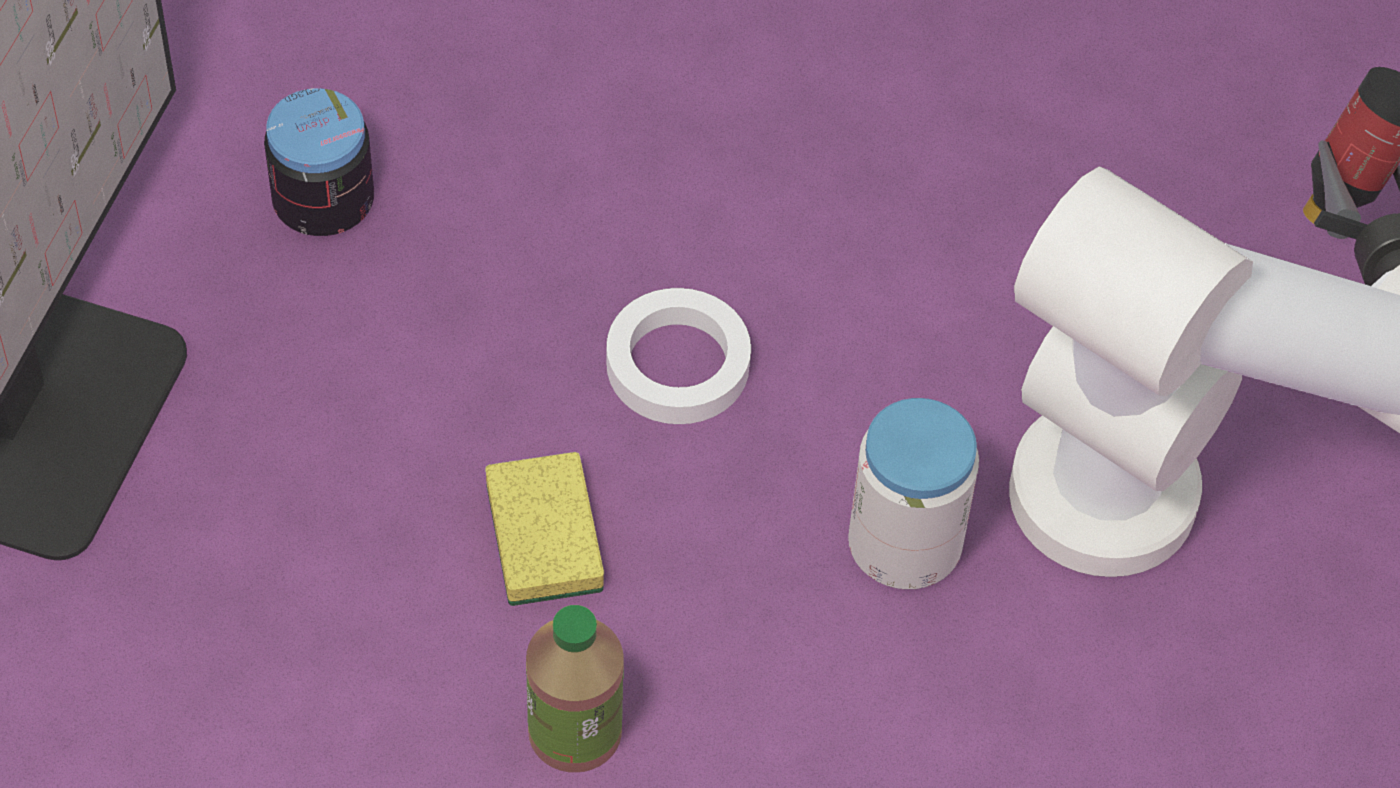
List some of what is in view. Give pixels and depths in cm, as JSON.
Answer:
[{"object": "sponge", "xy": [544, 529], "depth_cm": 232.4}]

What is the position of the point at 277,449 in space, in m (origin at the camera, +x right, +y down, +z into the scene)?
(-0.322, 0.042, 2.387)

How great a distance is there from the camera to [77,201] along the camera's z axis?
2331mm

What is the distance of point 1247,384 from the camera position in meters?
2.449

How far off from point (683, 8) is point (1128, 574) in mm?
643

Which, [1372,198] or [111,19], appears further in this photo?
[1372,198]

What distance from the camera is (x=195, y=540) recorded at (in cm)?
234.1

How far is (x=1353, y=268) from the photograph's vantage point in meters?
2.514

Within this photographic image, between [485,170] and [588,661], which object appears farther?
[485,170]

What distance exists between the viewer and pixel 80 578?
2.319m

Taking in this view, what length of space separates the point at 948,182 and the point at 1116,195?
0.488m

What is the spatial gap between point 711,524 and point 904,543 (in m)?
0.165

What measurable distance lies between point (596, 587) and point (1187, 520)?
17.45 inches

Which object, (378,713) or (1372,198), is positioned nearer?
(378,713)

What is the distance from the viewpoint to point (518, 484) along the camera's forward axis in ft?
7.694

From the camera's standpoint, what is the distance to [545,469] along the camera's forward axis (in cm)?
235.3

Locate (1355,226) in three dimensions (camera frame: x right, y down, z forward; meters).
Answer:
(0.489, -0.125, 2.339)

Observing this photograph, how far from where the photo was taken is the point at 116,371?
7.907 feet
